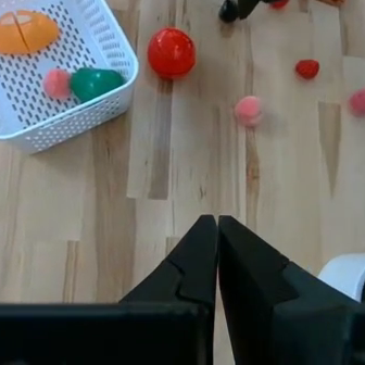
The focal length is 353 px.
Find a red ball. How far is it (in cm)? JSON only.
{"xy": [171, 52], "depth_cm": 38.3}
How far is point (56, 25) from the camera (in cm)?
39.2
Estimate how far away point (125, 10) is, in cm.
42.8
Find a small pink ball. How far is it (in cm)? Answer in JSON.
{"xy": [59, 82], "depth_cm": 36.8}
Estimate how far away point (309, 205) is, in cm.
40.8
